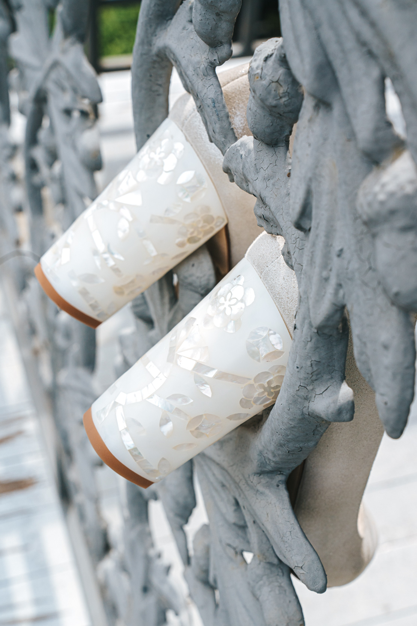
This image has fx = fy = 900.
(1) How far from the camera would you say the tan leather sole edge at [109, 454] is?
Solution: roughly 480 mm
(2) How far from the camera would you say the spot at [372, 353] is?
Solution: roughly 354 mm
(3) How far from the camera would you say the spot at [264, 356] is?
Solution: roughly 443 mm
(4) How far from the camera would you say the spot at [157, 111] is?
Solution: roughly 524 mm
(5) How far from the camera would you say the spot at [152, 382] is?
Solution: roughly 466 mm
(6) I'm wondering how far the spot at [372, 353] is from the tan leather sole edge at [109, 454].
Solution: roughly 183 mm
